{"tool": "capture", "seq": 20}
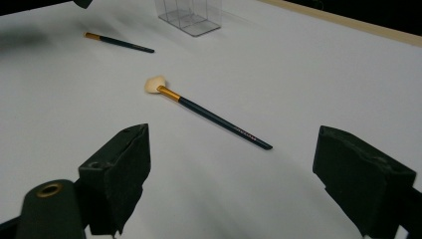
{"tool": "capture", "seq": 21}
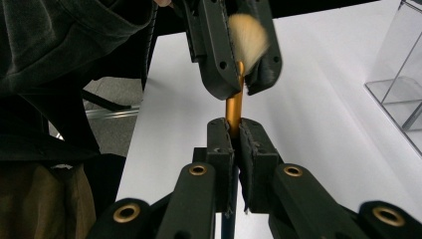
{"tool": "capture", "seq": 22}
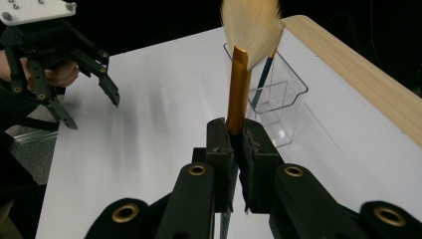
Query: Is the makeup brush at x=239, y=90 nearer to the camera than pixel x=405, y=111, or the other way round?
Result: makeup brush at x=239, y=90
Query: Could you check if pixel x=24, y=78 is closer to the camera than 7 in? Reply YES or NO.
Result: NO
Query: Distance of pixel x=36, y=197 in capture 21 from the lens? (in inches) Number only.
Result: 11.4
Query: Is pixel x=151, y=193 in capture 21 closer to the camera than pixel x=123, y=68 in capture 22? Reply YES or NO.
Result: YES
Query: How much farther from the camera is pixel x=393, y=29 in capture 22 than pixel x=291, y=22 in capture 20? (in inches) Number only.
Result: 29.1
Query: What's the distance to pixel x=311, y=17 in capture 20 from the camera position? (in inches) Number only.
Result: 15.2
